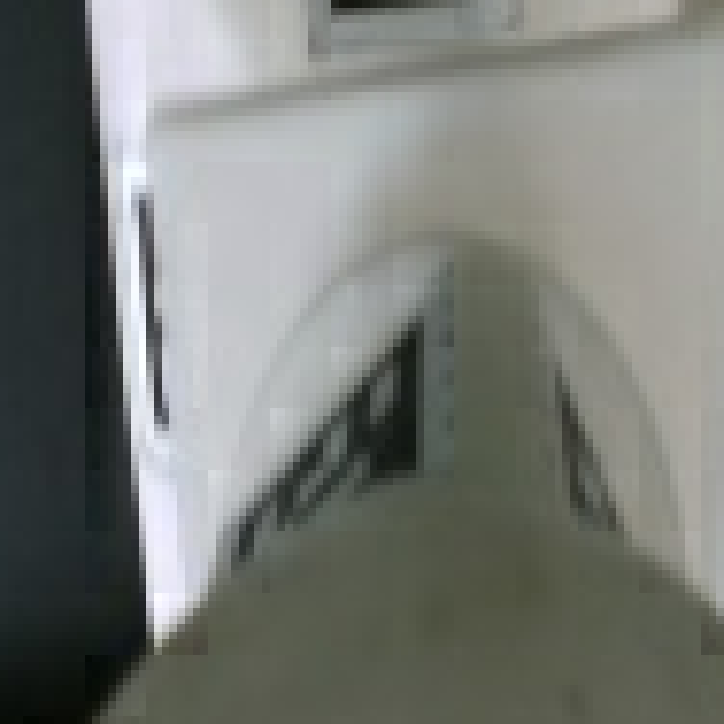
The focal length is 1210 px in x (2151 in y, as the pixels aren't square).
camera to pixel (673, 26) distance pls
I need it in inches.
approx. 4.7 inches
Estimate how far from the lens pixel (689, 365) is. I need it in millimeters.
approx. 123 millimeters
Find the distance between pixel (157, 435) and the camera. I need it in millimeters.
approx. 181 millimeters
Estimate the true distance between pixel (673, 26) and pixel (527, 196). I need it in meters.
approx. 0.017 meters
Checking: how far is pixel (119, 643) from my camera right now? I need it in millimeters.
approx. 197 millimeters
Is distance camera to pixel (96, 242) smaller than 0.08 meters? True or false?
false
